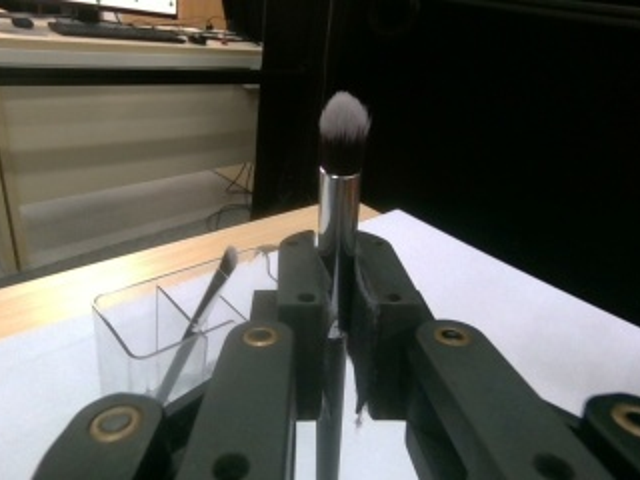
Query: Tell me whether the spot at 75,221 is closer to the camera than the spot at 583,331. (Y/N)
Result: N.
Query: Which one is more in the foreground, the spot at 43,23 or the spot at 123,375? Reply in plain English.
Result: The nearer to the camera, of the spot at 43,23 and the spot at 123,375, is the spot at 123,375.
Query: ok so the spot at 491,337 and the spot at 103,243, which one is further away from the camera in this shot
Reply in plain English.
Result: Of the spot at 491,337 and the spot at 103,243, the one farther from the camera is the spot at 103,243.
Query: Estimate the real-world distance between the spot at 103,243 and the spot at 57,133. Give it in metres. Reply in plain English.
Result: Going straight from the spot at 103,243 to the spot at 57,133 covers 0.51 meters.
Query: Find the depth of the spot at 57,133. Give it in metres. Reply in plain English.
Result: The distance from the camera to the spot at 57,133 is 1.27 meters.
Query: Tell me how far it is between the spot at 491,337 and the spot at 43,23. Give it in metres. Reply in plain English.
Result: The real-world distance between the spot at 491,337 and the spot at 43,23 is approximately 1.58 meters.
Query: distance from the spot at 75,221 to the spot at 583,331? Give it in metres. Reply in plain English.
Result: A straight line from the spot at 75,221 to the spot at 583,331 would be 1.66 meters long.
